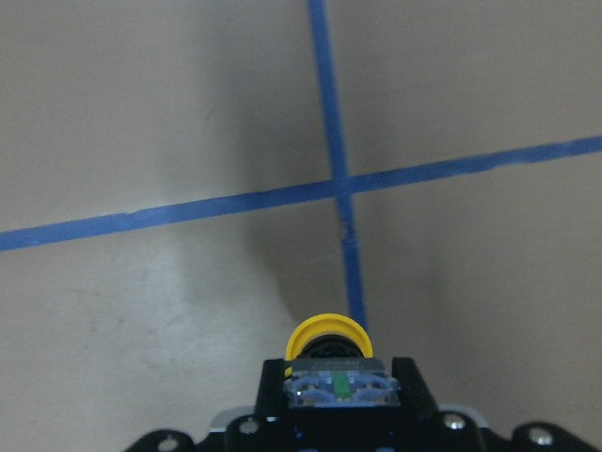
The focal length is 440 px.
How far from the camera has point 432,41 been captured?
0.287 meters

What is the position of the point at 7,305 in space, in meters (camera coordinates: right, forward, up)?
(-0.164, 0.239, -0.044)

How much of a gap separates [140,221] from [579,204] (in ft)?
0.981

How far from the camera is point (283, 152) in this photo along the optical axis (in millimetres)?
270

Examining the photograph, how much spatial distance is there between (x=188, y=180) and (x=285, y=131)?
6.6 cm

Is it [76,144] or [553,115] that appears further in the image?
[553,115]

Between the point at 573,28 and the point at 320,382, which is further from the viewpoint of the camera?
the point at 573,28

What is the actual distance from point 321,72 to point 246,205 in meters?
0.096

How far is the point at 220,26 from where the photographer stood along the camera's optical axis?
0.855ft

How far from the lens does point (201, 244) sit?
26.1 cm

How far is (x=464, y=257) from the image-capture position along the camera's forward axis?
0.966 ft

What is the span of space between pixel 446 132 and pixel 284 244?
131 mm

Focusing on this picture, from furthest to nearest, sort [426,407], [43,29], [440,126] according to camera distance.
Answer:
[440,126] → [43,29] → [426,407]

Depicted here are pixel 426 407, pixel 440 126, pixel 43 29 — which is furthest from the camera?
pixel 440 126

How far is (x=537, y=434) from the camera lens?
0.338ft

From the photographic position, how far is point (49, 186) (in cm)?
24.3

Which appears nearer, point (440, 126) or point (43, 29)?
point (43, 29)

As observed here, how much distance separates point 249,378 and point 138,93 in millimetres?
183

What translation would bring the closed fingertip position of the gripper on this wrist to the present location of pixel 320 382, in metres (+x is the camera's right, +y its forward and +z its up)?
(-0.007, -0.021, 0.008)

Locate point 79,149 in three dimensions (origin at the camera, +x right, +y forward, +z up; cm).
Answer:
(-12.8, 24.6, 4.3)

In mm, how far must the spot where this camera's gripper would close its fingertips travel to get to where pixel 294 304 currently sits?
115

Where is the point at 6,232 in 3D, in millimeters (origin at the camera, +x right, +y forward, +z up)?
(-164, 238, -4)

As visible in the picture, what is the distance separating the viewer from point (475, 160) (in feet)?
0.958

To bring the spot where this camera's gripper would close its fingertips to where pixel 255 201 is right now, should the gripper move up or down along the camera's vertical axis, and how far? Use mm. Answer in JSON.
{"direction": "up", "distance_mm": 73}

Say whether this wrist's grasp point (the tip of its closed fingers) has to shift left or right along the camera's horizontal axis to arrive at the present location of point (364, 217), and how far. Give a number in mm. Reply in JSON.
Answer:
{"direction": "right", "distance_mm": 26}

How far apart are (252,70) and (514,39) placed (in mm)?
182

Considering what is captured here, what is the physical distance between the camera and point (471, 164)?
0.957 ft
